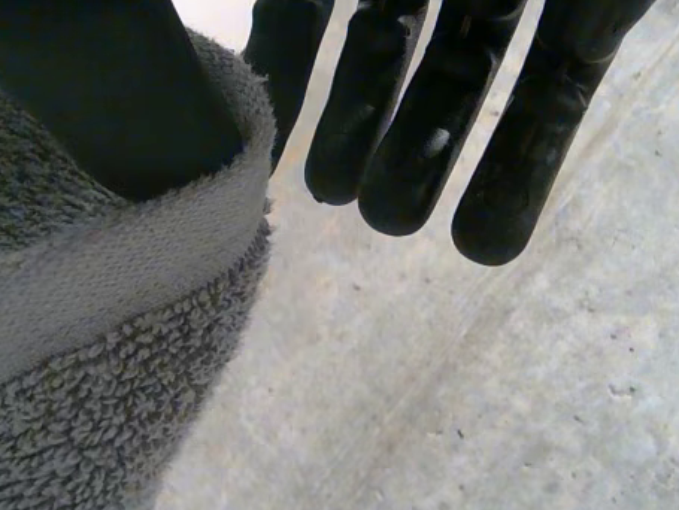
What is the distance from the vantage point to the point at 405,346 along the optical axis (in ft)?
2.358

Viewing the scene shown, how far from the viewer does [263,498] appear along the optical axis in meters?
0.698

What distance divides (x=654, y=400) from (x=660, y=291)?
4.71 inches

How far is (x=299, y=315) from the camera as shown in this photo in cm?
77.6

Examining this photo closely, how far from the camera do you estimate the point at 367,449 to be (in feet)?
2.249

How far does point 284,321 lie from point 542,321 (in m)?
0.320

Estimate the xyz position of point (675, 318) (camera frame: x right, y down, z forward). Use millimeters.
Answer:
(359, 68, 644)

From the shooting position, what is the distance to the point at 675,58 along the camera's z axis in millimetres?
752

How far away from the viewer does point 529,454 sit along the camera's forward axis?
63.5 centimetres

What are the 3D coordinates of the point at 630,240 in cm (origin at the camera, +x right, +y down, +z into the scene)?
(33.3, -1.7, 68.7)

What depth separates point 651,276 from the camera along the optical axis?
0.666m

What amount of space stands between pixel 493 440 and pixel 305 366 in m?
0.240

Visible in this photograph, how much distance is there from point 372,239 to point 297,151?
0.629 ft

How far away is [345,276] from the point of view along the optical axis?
778mm

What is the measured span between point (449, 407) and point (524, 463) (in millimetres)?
95

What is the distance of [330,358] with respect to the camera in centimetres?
74.0

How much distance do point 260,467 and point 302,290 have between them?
23.0 cm

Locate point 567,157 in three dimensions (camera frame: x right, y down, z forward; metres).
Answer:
(0.285, -0.123, 0.746)
